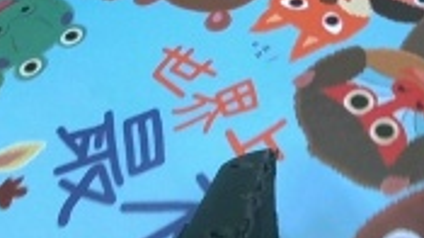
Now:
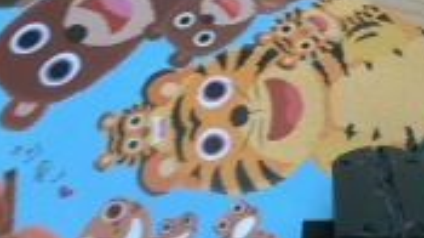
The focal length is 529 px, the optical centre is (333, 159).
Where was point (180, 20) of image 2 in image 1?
out of view
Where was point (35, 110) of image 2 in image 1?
out of view
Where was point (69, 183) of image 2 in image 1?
out of view
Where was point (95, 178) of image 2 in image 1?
out of view
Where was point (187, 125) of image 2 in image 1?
out of view
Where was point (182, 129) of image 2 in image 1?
out of view
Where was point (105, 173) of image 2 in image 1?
out of view
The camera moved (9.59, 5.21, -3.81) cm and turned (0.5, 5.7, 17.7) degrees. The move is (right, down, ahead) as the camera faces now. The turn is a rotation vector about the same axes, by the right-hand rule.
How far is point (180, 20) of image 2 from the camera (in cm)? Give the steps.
Match in image 1: out of view, so can't triangulate
Depth by eye ≈ 14.4 cm
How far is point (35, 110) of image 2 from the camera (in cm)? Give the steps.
Match in image 1: out of view, so can't triangulate
Depth by eye ≈ 13.4 cm
